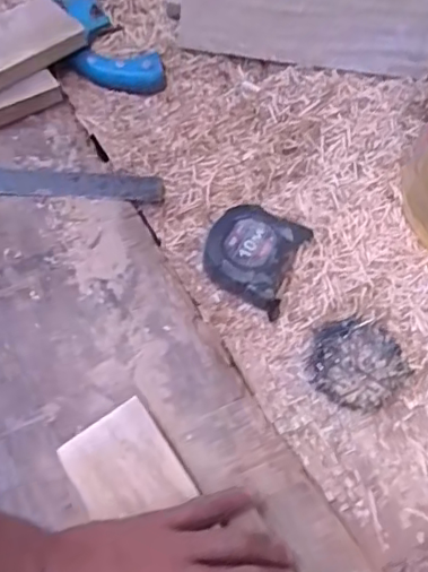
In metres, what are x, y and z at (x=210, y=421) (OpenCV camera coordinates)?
(-0.003, 0.108, 0.507)

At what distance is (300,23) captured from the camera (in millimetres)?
672

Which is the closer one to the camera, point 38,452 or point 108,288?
point 38,452

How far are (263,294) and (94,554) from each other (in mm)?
262

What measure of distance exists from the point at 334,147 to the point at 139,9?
29.2 centimetres

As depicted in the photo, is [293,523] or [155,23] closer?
[293,523]

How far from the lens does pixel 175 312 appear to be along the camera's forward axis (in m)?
0.56

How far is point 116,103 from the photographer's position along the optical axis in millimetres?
685

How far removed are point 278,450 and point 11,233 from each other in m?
0.31

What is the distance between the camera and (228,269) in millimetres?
558

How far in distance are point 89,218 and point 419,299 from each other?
0.31 metres

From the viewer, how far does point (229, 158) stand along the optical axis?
65.4 cm

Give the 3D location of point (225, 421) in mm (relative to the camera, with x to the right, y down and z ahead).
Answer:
(9, 108, 509)

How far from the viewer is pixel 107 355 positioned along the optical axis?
52.7 centimetres

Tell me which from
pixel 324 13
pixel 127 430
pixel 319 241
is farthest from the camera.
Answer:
pixel 324 13

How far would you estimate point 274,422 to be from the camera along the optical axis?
52.9 cm

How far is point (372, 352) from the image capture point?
0.54 metres

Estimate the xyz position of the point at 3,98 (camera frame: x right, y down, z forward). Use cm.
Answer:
(-20.6, -18.3, 62.8)

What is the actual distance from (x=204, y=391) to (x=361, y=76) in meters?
0.38

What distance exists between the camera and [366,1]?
0.66m

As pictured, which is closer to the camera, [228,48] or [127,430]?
[127,430]

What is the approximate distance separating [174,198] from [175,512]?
312 mm

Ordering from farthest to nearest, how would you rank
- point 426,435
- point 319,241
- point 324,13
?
point 324,13 → point 319,241 → point 426,435
